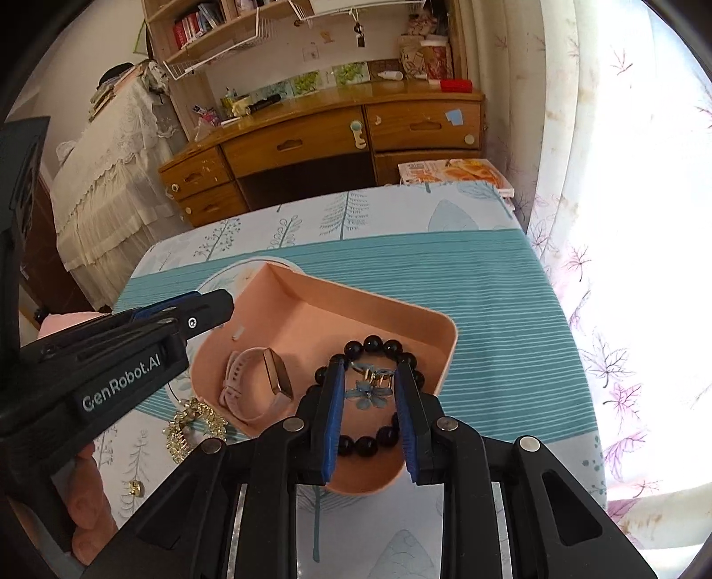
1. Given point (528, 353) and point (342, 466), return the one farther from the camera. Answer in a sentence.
Of point (528, 353) and point (342, 466), the one farther from the camera is point (528, 353).
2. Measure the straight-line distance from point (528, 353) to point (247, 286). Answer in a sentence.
The 3D distance between point (528, 353) and point (247, 286) comes to 9.6 in.
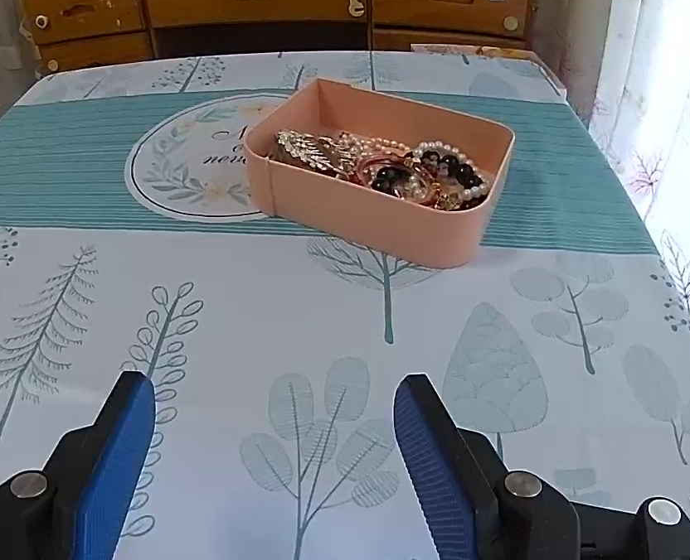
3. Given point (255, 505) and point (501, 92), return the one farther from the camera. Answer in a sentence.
Of point (255, 505) and point (501, 92), the one farther from the camera is point (501, 92).
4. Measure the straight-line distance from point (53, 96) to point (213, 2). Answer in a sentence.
The 3D distance between point (53, 96) and point (213, 2) comes to 22.0 in.
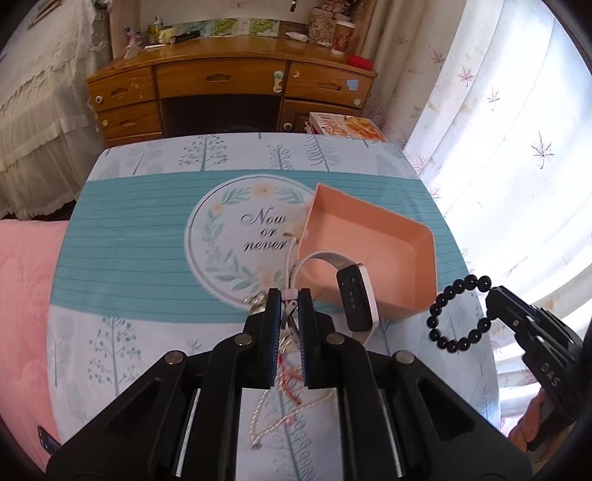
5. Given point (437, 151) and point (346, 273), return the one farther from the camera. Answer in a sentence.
Of point (437, 151) and point (346, 273), the one farther from the camera is point (437, 151).
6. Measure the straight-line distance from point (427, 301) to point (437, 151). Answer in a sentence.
The 3D distance between point (427, 301) and point (437, 151) comes to 18.1 in.
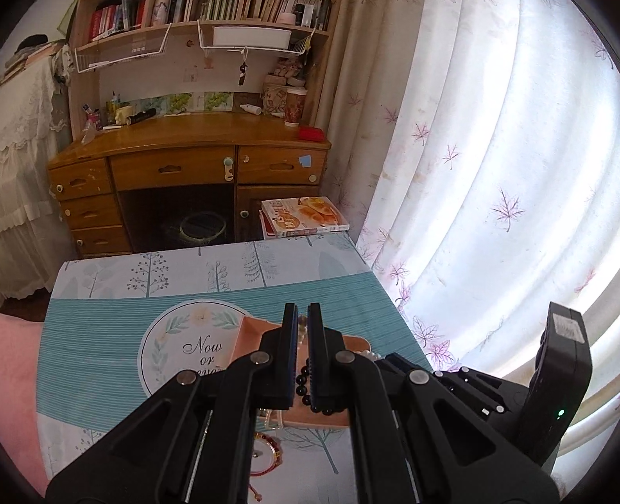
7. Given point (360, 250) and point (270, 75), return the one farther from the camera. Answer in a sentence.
Of point (360, 250) and point (270, 75), the one farther from the camera is point (270, 75).
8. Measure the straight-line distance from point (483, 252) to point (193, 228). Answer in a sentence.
The 3D distance between point (483, 252) and point (193, 228) comes to 43.1 in.
